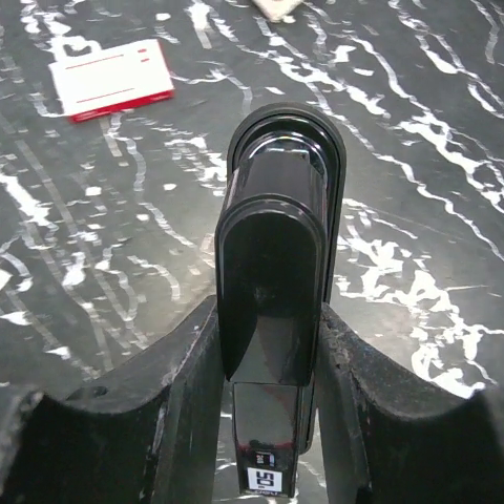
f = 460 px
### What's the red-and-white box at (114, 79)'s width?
0.043 meters wide.

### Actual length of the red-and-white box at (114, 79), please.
It's about 0.071 meters long.

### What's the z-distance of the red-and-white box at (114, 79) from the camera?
It's about 0.296 meters away.

